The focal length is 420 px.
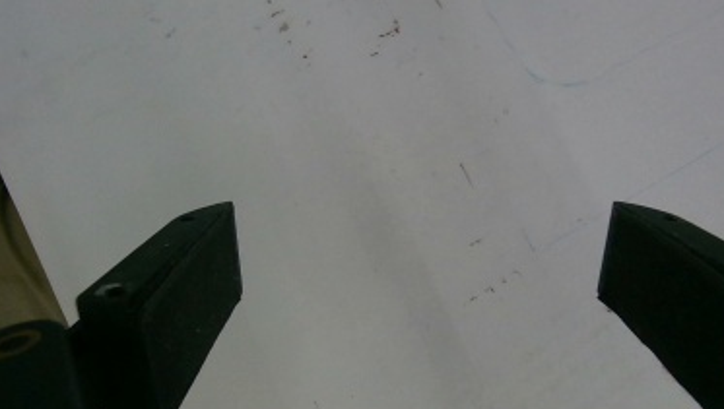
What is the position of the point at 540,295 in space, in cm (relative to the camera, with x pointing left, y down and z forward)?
(-10.0, 5.1, 23.3)

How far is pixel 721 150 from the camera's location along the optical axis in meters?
0.24

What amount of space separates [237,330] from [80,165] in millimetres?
132

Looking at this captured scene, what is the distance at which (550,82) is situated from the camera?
24.5cm

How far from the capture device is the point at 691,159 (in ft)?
0.78

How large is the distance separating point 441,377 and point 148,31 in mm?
264

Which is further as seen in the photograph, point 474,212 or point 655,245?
point 474,212

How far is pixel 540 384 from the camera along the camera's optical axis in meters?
0.23

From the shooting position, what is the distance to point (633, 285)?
0.274ft

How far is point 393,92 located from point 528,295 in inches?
5.53

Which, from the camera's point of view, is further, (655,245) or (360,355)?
(360,355)

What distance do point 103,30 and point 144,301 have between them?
0.26 metres

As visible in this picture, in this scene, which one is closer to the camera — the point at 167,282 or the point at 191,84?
the point at 167,282

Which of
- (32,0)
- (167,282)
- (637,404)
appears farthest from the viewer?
(32,0)

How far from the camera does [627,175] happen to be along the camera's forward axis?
0.782 feet

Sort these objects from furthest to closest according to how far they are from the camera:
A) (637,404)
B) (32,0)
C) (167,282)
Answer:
(32,0) → (637,404) → (167,282)

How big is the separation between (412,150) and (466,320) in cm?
10.1

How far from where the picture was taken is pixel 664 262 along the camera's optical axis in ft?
0.24

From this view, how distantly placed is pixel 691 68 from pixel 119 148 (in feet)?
1.13

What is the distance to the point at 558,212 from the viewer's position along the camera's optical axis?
0.24 meters

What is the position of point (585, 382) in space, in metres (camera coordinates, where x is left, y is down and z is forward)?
(-0.123, 0.099, 0.228)

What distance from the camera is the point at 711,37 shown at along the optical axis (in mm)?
246

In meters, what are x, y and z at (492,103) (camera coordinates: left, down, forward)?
(-0.077, -0.060, 0.245)
